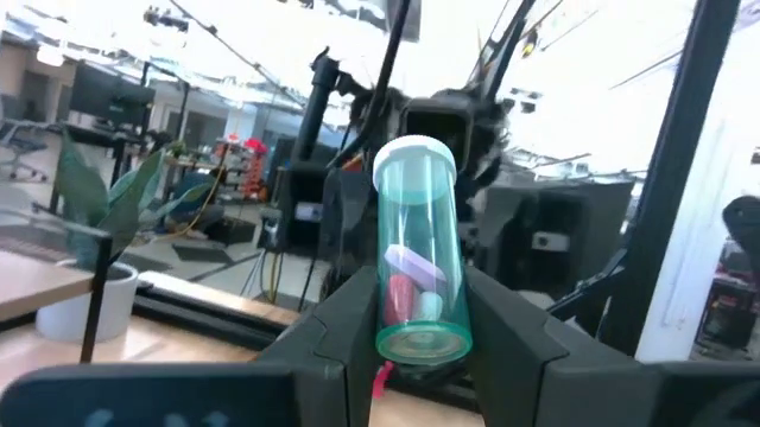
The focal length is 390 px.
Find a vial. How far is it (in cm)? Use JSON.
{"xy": [423, 319], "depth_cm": 8.7}
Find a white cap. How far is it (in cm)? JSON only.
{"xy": [405, 147], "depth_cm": 12.3}
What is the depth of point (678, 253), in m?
3.260
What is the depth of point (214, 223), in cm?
403.7
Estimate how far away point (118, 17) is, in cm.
444.9
